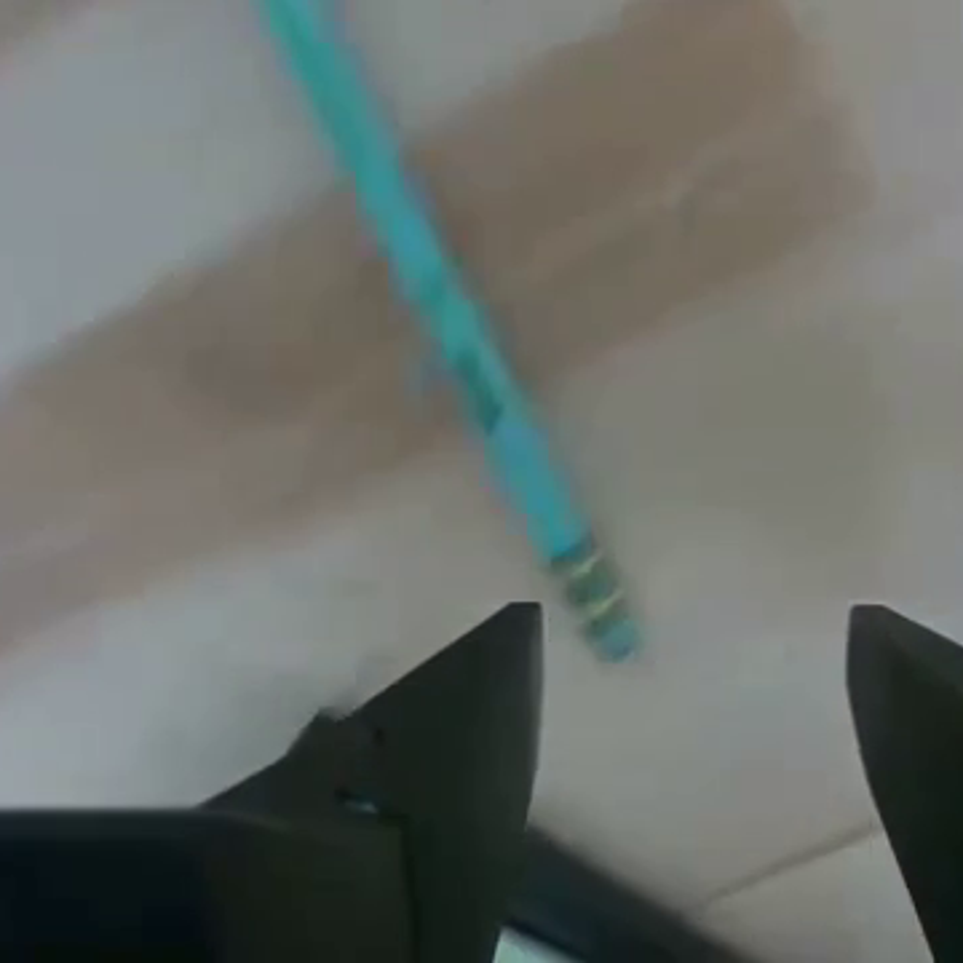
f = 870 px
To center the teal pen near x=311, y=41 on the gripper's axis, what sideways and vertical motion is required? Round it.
The in-plane displacement from the gripper axis to the teal pen near x=311, y=41 amounts to 5 cm left and 7 cm up.
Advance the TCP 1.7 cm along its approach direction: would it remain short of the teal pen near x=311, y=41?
yes
